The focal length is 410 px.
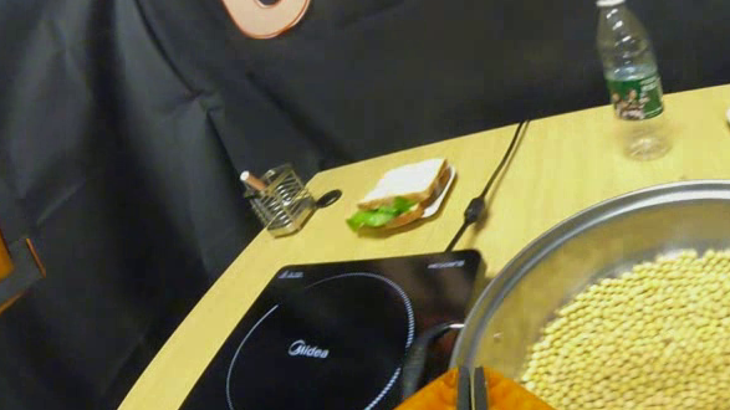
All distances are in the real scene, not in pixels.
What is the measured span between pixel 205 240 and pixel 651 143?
984 mm

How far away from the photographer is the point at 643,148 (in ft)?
1.22

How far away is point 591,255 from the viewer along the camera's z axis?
225mm

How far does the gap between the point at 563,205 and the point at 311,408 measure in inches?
13.34

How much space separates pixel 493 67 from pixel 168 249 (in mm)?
923

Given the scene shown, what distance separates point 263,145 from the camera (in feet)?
3.29

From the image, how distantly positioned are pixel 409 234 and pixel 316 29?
1.781ft

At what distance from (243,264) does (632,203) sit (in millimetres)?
586

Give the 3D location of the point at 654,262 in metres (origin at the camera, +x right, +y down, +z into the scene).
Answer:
(0.190, 0.046, 0.211)

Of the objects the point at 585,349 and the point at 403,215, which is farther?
the point at 403,215

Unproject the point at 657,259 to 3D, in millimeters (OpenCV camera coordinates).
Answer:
(192, 44, 211)

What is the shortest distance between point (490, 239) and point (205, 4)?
0.89 m

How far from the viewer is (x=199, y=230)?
3.180ft

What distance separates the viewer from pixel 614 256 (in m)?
0.22

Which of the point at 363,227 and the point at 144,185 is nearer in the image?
the point at 363,227

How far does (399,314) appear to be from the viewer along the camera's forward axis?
298 millimetres

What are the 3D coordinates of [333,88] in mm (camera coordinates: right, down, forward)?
(-77, -283, 835)

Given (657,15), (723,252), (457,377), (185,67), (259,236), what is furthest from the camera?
(185,67)

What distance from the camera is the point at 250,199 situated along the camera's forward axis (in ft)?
2.10

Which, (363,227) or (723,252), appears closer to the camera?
(723,252)

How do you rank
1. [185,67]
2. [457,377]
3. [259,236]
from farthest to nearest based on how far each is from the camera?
1. [185,67]
2. [259,236]
3. [457,377]

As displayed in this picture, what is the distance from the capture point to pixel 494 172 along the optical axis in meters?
0.51

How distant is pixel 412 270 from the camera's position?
338 mm
